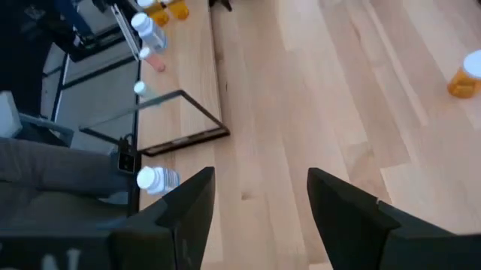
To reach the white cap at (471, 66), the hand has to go right.
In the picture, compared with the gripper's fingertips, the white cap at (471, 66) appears higher.
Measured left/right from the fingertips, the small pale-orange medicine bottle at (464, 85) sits 12.8 inches to the right.
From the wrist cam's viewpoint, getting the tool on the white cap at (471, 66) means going up.
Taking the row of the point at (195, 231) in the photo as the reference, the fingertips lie above it.
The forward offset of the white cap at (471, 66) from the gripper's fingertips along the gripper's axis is 9.6 inches.
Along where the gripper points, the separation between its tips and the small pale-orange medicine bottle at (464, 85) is 10.4 inches.
